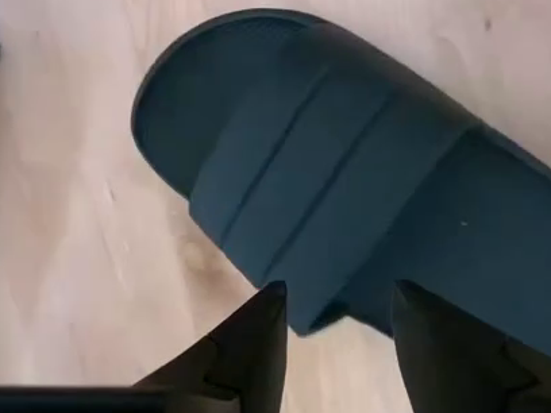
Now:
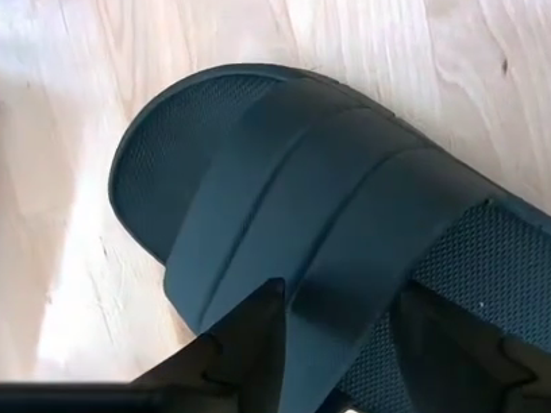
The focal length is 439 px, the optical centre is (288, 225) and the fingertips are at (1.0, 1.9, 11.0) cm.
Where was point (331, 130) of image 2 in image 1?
[349, 64]
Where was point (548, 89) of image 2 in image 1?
[522, 46]
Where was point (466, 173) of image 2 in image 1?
[457, 104]
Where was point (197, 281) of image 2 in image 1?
[222, 206]
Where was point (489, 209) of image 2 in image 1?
[473, 136]
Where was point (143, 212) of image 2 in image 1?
[166, 148]
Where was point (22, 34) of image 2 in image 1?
out of view
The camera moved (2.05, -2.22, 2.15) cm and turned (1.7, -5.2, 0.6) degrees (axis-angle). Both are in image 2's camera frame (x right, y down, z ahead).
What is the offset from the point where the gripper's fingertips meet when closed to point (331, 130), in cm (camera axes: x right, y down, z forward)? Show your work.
In image 1: (349, 64)
Lens distortion: small
With the camera's turn undone = (349, 64) rotated by (-1.7, 5.2, -0.6) degrees = (388, 75)
Parallax in x = 388 - 331 = 57 px
Pixels from centre = 388 - 288 = 100 px
Depth = (focal length · move right - pixels from centre · move ahead) / parallax = (439 · 2.05 - 100 · 2.15) / 57 = (899.95 - 215) / 57 = 684.95 / 57 = 12.0 cm
Right of the camera = (x - centre x) · depth / focal length = (331 - 288) · 12.0 / 439 = 1.2 cm
Down from the camera = (y - centre y) · depth / focal length = (130 - 225) · 12.0 / 439 = -2.6 cm
From the fingertips = (right, down, depth) - fingertips = (1.2, -2.6, 12.0) - (1.0, 1.9, 11.0) = (0.2, -4.5, 1.0) cm
Between the fingers? no
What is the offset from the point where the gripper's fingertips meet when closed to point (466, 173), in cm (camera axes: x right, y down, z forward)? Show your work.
In image 1: (457, 104)
Lens distortion: small
With the camera's turn undone = (457, 104) rotated by (-1.7, 5.2, -0.6) degrees = (502, 111)
Parallax in y = 111 - 173 = -62 px
Pixels from centre = 111 - 225 = -114 px
Depth = (focal length · move down - pixels from centre · move ahead) / parallax = (439 · (-2.22) - (-114) · 2.15) / (-62) = (-974.58 - (-245.1)) / (-62) = -729.48 / (-62) = 11.8 cm
Right of the camera = (x - centre x) · depth / focal length = (466 - 288) · 11.8 / 439 = 4.8 cm
Down from the camera = (y - centre y) · depth / focal length = (173 - 225) · 11.8 / 439 = -1.4 cm
From the fingertips = (right, down, depth) - fingertips = (4.8, -1.4, 11.8) - (1.0, 1.9, 11.0) = (3.8, -3.3, 0.8) cm
Between the fingers? no
